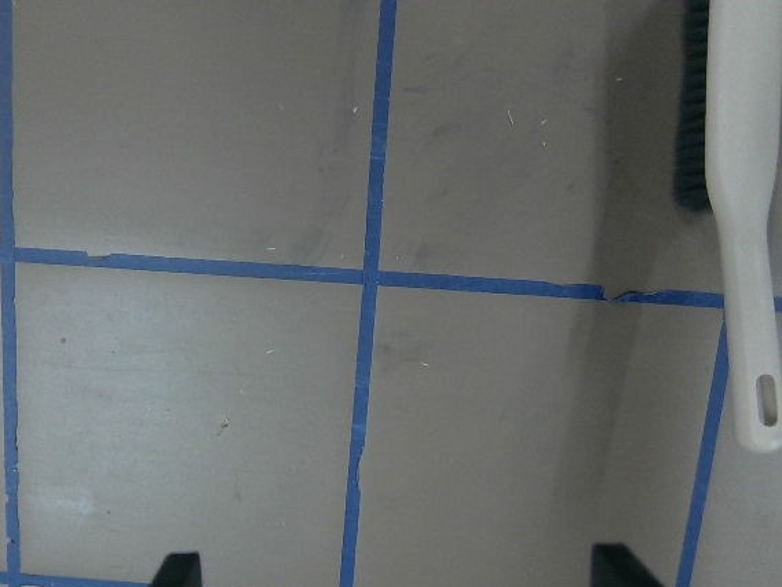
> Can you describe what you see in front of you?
I see a grey, scuffed surface marked into a grid with strips of blue tape, with small bits of debris scattered on it. A brush with a white handle and dark bristles is at the right side, partly cut off by the frame. Two dark tips, probably my gripper's fingers, show at the bottom edge.
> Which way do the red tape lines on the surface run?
The tape lines are blue, not red, and they run both across and up and down the view.
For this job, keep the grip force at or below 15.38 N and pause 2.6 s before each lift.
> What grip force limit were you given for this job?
15.38 N
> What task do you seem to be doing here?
I may be handling a brush, perhaps to pick it up or sweep the surface, but the photo doesn't make the task certain.
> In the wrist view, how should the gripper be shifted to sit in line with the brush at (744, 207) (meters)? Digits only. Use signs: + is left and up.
-0.207, +0.107
